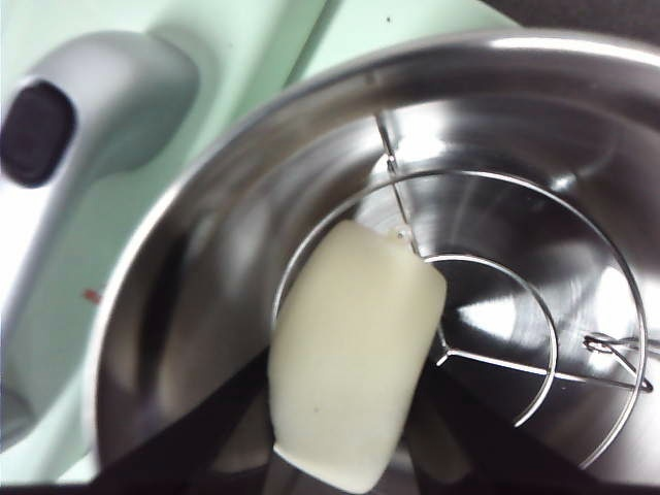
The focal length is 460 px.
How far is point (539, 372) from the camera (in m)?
0.151
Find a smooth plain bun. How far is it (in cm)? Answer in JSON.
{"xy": [356, 362], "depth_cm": 9.1}
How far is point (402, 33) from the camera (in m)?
0.125
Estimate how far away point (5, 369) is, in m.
0.134
